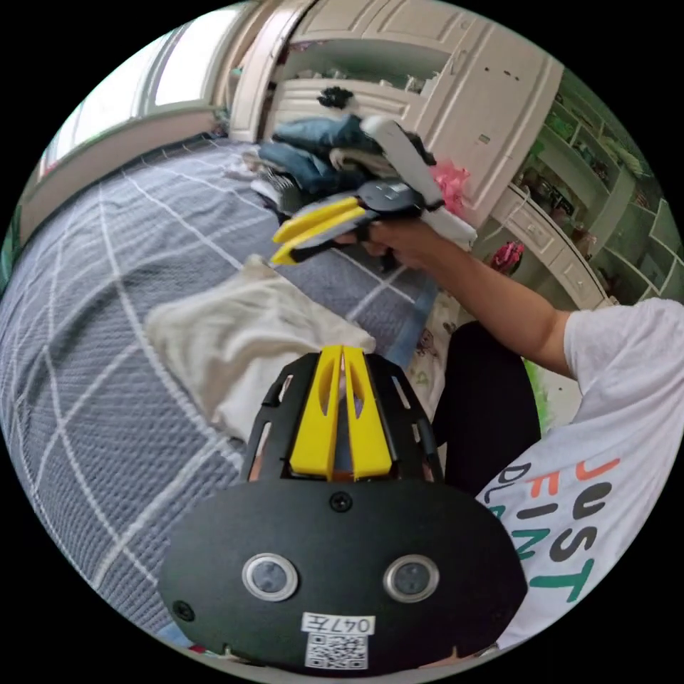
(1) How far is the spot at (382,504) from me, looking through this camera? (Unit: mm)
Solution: 45
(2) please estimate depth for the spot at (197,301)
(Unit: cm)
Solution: 21.3
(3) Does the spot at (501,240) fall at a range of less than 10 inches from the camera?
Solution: no
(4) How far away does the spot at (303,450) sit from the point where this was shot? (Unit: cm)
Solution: 6.5
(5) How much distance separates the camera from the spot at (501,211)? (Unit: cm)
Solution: 58.0
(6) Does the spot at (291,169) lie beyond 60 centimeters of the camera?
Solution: no
